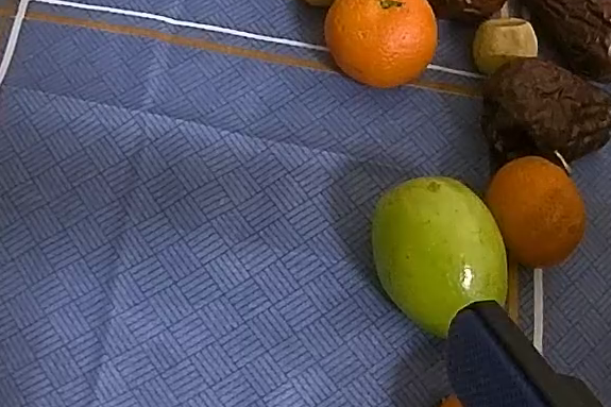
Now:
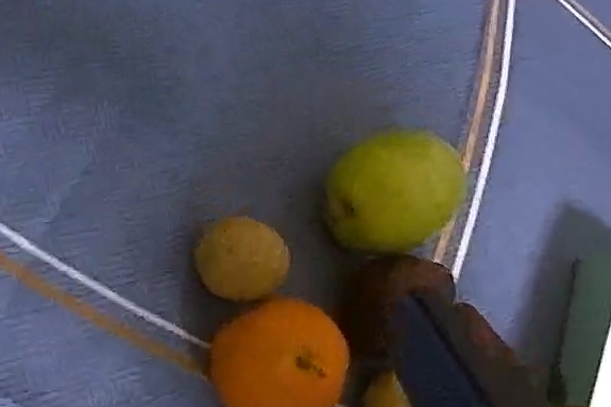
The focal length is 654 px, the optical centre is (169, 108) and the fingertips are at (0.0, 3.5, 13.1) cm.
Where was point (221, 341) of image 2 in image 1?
[327, 30]
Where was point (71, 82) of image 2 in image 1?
out of view
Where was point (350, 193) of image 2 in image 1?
out of view
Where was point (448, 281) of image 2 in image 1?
out of view
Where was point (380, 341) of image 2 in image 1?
out of view
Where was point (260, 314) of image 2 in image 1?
out of view
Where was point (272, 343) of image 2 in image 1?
[355, 2]
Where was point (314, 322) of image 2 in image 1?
out of view
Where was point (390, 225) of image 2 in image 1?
out of view
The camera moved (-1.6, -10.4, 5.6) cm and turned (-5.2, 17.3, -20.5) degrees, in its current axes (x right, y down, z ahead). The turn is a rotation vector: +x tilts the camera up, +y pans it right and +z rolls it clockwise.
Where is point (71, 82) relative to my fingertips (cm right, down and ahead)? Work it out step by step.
In image 1: out of view, so can't triangulate
Estimated depth ≈ 19.6 cm
Right of the camera = (x - centre x) × depth / focal length = (71 - 169) × 19.6 / 654 = -2.9 cm
Down from the camera = (y - centre y) × depth / focal length = (82 - 108) × 19.6 / 654 = -0.8 cm
From the fingertips = (right, down, depth) - fingertips = (-2.9, -0.8, 19.6) - (0.0, 3.5, 13.1) = (-2.9, -4.3, 6.5) cm
Would the fingertips close on that exact spot? no
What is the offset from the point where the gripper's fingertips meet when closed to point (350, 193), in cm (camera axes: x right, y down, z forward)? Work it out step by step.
In image 1: out of view, so can't triangulate
Estimated depth ≈ 18.9 cm
Right of the camera ≈ 5.4 cm
Down from the camera ≈ 2.6 cm
From the fingertips = (right, down, depth) - fingertips = (5.4, 2.6, 18.9) - (0.0, 3.5, 13.1) = (5.4, -0.9, 5.8) cm
Would the fingertips close on that exact spot? no
